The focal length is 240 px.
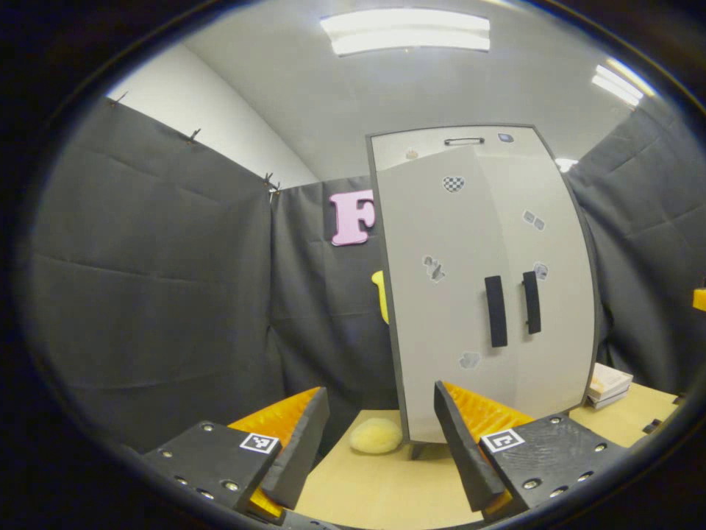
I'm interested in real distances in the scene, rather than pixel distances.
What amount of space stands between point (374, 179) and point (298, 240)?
748 mm

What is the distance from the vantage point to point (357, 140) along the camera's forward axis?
94.41 inches

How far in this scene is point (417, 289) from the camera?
502mm

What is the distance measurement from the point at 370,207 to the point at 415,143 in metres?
0.684

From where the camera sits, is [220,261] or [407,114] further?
[407,114]

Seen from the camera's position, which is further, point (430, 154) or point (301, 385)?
point (301, 385)

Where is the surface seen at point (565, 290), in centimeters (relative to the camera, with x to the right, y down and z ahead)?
(49.7, 6.7, 38.4)

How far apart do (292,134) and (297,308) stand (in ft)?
7.239

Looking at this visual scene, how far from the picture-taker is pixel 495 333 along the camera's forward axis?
39.8 centimetres

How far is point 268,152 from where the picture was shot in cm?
189.1

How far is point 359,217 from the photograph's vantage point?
124.3 centimetres

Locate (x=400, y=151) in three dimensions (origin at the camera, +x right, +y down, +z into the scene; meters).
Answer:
(0.125, -0.366, 0.584)

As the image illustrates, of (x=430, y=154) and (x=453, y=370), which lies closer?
(x=453, y=370)

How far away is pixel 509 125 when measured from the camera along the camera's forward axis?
1.607 ft

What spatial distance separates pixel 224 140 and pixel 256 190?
0.681 meters

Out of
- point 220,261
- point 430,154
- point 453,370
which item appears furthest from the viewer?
point 220,261

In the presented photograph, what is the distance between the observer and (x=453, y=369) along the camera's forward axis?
44.4 cm

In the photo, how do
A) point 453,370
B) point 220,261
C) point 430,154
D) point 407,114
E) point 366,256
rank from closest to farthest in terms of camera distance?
point 453,370 < point 430,154 < point 220,261 < point 366,256 < point 407,114

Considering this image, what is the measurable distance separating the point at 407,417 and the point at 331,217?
3.673 ft

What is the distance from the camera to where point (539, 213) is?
1.400 ft

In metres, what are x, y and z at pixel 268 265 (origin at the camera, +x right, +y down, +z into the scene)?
(-0.454, 0.001, 1.209)

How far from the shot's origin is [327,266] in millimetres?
1169

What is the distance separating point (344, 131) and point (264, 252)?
75.86 inches
